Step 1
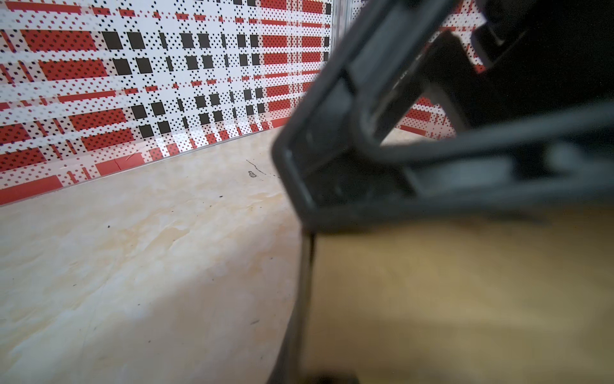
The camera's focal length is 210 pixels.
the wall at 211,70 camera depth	443 millimeters
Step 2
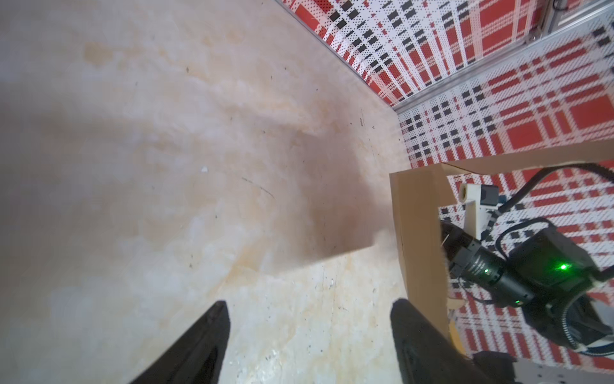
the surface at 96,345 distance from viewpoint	133 millimeters
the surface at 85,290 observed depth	135 millimeters
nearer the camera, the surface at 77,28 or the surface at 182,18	the surface at 77,28
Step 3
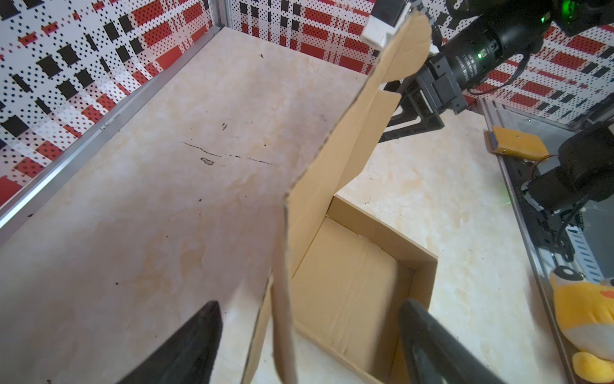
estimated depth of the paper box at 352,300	279 millimeters
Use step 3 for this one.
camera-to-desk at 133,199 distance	291 millimeters
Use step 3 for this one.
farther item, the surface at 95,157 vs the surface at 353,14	the surface at 353,14
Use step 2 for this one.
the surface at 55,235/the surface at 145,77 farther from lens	the surface at 145,77
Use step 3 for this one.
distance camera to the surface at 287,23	565 millimeters
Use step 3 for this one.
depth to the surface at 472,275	328 millimeters
